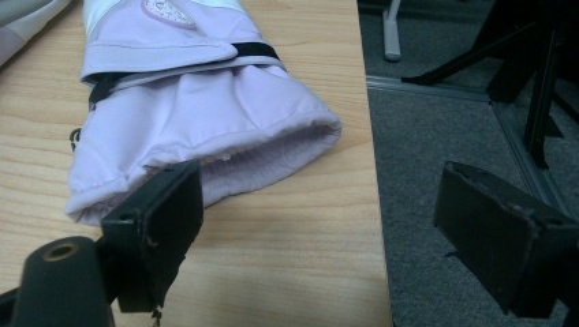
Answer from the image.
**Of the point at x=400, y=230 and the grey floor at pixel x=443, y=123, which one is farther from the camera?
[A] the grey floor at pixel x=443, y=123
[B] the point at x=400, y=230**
[A] the grey floor at pixel x=443, y=123

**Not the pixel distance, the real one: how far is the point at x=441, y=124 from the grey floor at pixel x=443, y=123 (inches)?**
0.4 in

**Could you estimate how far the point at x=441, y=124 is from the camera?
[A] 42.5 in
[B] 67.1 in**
[A] 42.5 in

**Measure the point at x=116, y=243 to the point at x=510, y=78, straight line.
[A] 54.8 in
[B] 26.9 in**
[A] 54.8 in

